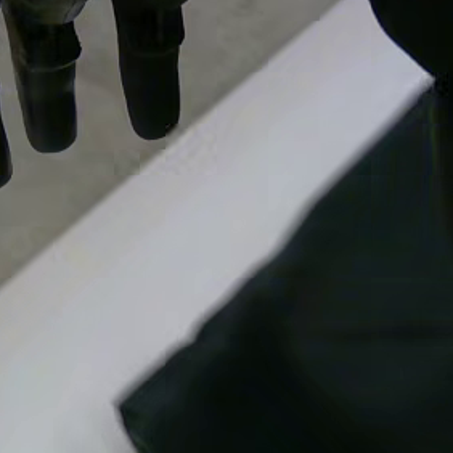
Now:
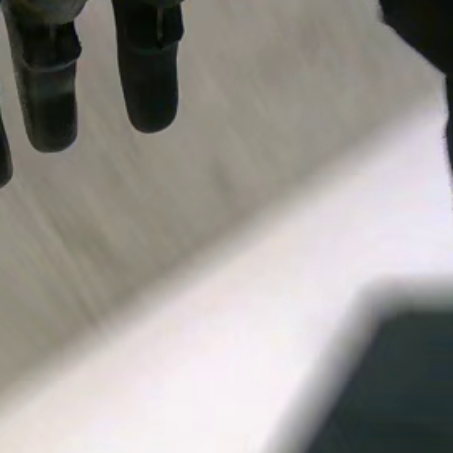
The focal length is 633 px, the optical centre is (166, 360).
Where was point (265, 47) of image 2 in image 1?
out of view
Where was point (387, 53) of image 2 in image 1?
out of view
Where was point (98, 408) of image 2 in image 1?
[148, 250]
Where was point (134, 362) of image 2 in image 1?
[179, 200]
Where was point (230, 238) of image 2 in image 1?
[266, 68]
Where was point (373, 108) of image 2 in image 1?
out of view
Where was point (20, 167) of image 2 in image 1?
out of view
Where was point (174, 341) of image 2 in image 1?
[223, 171]
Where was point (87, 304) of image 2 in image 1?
[113, 156]
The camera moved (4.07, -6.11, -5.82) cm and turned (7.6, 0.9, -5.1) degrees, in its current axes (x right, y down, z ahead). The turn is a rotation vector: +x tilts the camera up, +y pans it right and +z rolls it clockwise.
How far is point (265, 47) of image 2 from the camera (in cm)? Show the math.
Match in image 1: out of view, so can't triangulate
Depth ≈ 73.5 cm
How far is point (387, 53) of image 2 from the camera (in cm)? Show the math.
Match in image 1: out of view, so can't triangulate
Depth ≈ 80.3 cm
